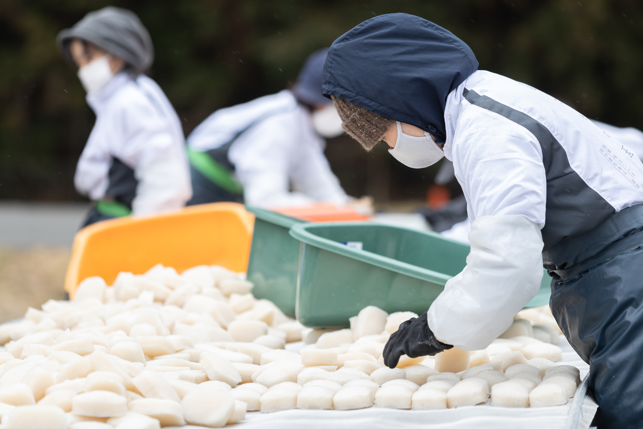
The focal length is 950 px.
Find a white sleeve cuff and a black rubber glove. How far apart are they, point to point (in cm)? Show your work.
White sleeve cuff: pixel (490, 283), depth ~ 156.9 cm
Black rubber glove: pixel (412, 341), depth ~ 170.1 cm
Difference across the image ~ 16.3 cm
Depth difference = 170.1 - 156.9 = 13.2 cm
Straight-line distance = sqrt(difference across the image**2 + depth difference**2) = sqrt(16.3**2 + 13.2**2) = 21.0 cm
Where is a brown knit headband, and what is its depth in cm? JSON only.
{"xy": [361, 123], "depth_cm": 176.2}
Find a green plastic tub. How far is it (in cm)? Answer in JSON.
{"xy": [373, 271], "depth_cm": 212.7}
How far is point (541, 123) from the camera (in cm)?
163.1
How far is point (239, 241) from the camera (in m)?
2.91
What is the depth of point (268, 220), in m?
2.49
